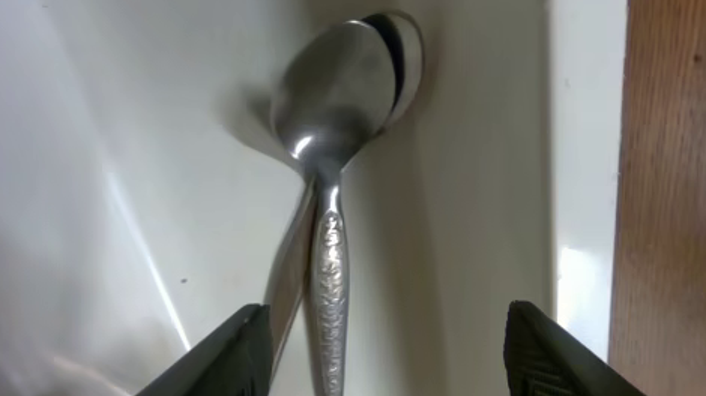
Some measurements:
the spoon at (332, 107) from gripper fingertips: 5 cm
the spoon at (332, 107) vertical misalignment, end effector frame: up by 3 cm
